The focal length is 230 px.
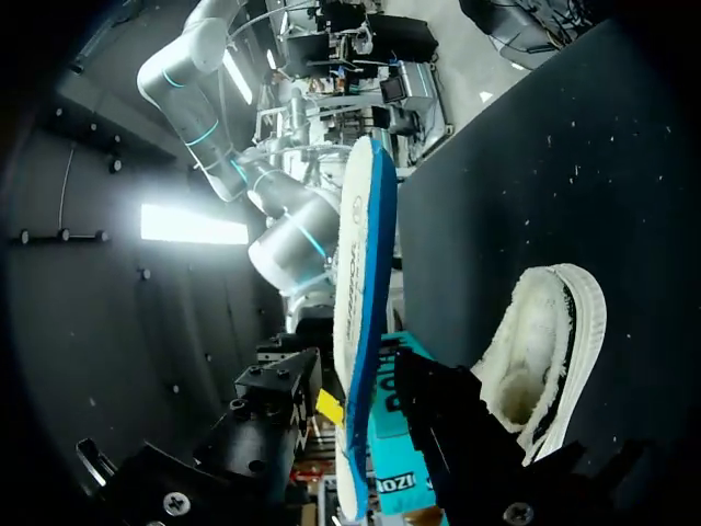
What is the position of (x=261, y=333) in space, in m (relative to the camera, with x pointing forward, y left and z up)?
(4.493, 2.011, -1.376)

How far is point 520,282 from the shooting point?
0.456 feet

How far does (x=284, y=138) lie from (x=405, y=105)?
1006 mm

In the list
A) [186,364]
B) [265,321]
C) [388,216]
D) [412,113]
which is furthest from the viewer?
[265,321]

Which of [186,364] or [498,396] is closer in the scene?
[498,396]

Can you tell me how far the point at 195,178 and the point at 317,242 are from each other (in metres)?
3.167

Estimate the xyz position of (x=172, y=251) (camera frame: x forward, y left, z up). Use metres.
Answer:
(2.201, 2.275, 0.214)

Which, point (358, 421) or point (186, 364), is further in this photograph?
point (186, 364)

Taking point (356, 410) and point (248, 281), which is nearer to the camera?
point (356, 410)

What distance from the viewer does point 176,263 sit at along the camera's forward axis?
228.6cm

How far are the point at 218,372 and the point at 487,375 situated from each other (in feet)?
12.599

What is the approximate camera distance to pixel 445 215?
1.150 feet

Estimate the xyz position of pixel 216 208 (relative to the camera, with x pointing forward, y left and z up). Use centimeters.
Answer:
(299.8, 213.9, 91.8)

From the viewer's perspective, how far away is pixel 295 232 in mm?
338

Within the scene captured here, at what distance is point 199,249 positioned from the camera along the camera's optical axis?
2783mm

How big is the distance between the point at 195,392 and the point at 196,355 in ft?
1.775

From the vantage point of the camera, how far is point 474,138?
225 mm

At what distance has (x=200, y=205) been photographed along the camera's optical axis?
2614 mm

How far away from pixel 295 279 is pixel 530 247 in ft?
1.033

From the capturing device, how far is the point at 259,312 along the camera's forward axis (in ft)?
14.920

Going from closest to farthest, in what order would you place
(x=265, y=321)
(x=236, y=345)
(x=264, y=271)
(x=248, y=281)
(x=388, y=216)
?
(x=388, y=216), (x=264, y=271), (x=236, y=345), (x=248, y=281), (x=265, y=321)

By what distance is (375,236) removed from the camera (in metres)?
0.072

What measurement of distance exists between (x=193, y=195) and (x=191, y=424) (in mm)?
3080
